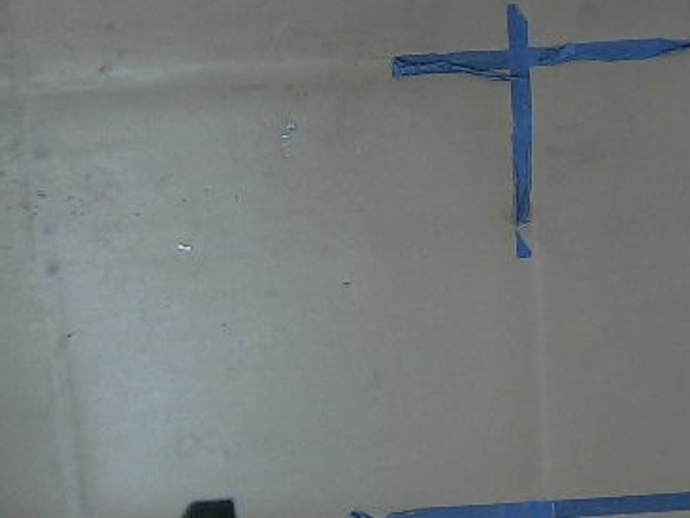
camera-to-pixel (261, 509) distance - 0.487 m
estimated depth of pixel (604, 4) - 0.416 m
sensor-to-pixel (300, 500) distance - 0.484 m
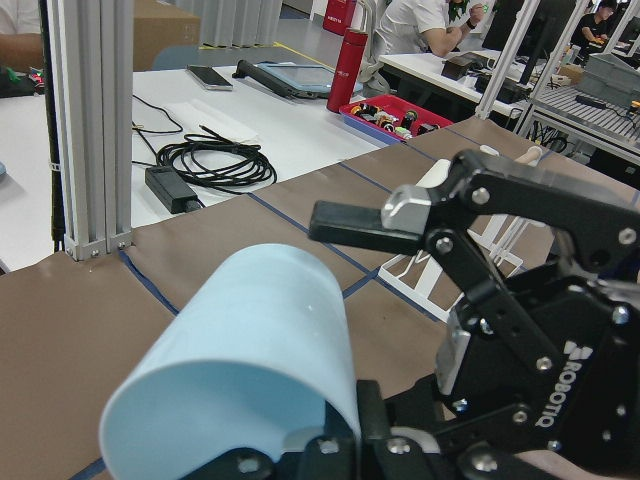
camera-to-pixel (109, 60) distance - 0.404 m
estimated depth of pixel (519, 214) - 0.145 m
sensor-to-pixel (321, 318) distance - 0.150 m
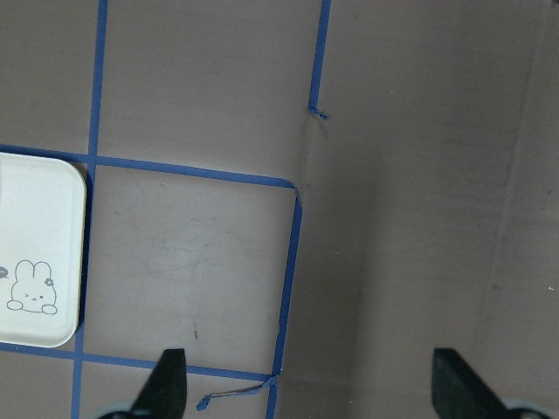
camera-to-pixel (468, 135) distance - 0.460 m
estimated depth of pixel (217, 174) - 0.463 m
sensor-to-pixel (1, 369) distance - 0.491 m
